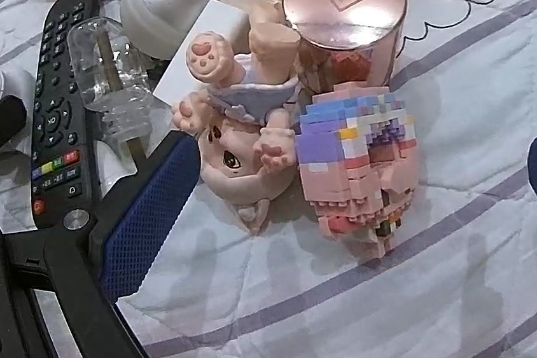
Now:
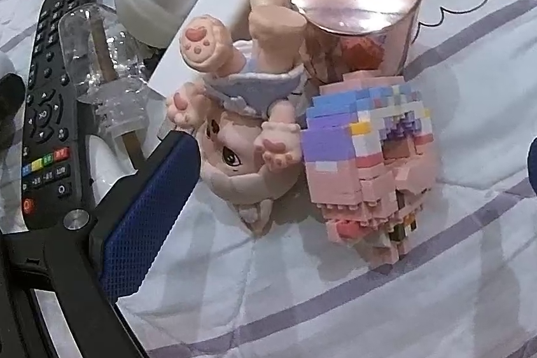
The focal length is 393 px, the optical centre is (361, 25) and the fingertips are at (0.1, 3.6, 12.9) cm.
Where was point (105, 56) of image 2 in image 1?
[111, 66]
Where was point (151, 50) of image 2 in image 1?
[154, 61]
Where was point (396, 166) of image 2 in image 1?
[381, 168]
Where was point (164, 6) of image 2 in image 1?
[167, 21]
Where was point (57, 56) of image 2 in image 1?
[64, 66]
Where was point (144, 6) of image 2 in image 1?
[149, 21]
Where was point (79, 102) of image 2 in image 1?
[87, 109]
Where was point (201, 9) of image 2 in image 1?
[204, 24]
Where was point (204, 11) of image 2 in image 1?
[208, 27]
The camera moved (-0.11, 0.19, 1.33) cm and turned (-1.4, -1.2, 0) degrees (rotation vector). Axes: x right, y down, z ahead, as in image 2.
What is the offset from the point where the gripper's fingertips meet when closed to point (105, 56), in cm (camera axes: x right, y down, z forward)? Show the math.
In image 1: (111, 66)
Lens distortion: large, but it mostly cancels out here
Without the rotation = (111, 66) rotated by (1.4, 1.2, 0) degrees = (123, 56)
Disparity in x = 123 − 105 = 18 px
Pixels from centre = 123 − 361 = -238 px
Depth = (focal length × move right − pixels from centre × move ahead) ÷ disparity = (393 × (-0.11) − (-238) × 1.33) ÷ 18 = (-43.23 − (-316.54)) ÷ 18 = 273.31 ÷ 18 = 15.2 cm
Right of the camera ≈ -11.7 cm
Down from the camera ≈ 1.4 cm
From the fingertips = (right, down, depth) − fingertips = (-11.7, 1.4, 15.2) − (0.1, 3.6, 12.9) = (-11.8, -2.2, 2.3) cm
Between the fingers? no
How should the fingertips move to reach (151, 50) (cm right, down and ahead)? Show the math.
In image 1: (154, 61)
Lens distortion: large, but it mostly cancels out here
Without the rotation = (154, 61) rotated by (1.4, 1.2, 0) degrees = (165, 51)
Disparity in x = 165 − 151 = 14 px
Pixels from centre = 165 − 361 = -196 px
Depth = (focal length × move right − pixels from centre × move ahead) ÷ disparity = (393 × (-0.11) − (-196) × 1.33) ÷ 14 = (-43.23 − (-260.68)) ÷ 14 = 217.45 ÷ 14 = 15.5 cm
Right of the camera ≈ -9.2 cm
Down from the camera ≈ 1.1 cm
From the fingertips = (right, down, depth) − fingertips = (-9.2, 1.1, 15.5) − (0.1, 3.6, 12.9) = (-9.3, -2.5, 2.6) cm
Between the fingers? no
